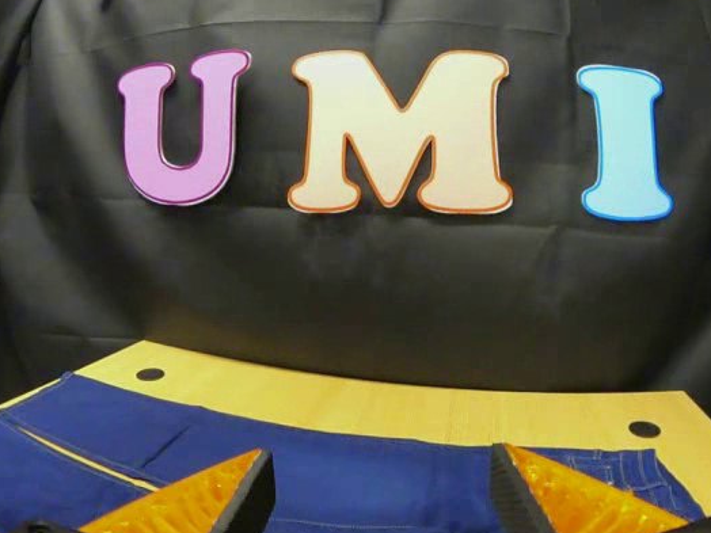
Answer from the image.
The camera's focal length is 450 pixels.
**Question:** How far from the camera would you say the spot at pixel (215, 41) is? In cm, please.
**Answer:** Depth: 60.8 cm.

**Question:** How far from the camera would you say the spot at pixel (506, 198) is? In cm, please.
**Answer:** Depth: 56.4 cm.

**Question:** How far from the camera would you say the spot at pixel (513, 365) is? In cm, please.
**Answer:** Depth: 61.7 cm.

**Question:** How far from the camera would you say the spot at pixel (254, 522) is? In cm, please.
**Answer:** Depth: 11.1 cm.

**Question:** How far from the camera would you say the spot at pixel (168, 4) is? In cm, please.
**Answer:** Depth: 61.5 cm.

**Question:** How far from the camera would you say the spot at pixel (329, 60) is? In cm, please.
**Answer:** Depth: 57.7 cm.

